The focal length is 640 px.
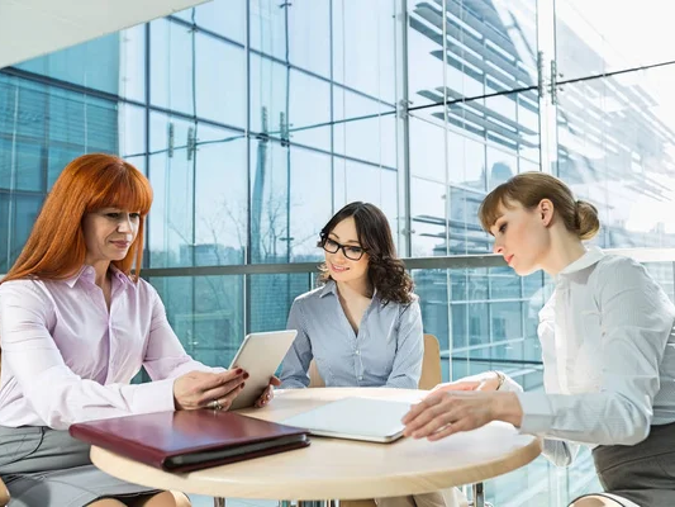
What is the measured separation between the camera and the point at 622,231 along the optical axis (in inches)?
237

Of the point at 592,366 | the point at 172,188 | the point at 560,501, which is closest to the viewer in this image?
the point at 592,366

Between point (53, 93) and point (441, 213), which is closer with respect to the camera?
point (53, 93)

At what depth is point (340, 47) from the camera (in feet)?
30.6

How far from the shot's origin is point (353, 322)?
240 centimetres

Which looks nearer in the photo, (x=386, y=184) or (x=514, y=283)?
(x=514, y=283)

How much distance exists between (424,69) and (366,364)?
7.28 metres

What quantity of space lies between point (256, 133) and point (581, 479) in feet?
20.5

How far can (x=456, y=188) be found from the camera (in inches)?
331

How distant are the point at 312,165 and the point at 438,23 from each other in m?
2.58

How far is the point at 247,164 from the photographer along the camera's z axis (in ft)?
26.3

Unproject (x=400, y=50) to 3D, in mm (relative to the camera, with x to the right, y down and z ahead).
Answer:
(903, -2895, 9092)

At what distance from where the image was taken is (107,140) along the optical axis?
7338 millimetres

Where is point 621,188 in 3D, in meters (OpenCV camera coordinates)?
(2.84, -0.65, 6.34)

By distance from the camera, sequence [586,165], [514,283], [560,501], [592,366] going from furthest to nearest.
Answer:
1. [586,165]
2. [514,283]
3. [560,501]
4. [592,366]

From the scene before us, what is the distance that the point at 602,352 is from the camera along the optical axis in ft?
4.20

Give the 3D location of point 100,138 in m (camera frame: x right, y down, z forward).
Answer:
(-2.66, -1.29, 7.26)

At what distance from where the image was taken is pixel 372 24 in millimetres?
9226

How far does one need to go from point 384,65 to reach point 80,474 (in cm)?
864

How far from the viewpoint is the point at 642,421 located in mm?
1170

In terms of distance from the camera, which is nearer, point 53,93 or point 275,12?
point 53,93

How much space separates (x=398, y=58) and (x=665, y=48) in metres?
4.05

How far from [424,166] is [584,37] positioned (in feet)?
9.93
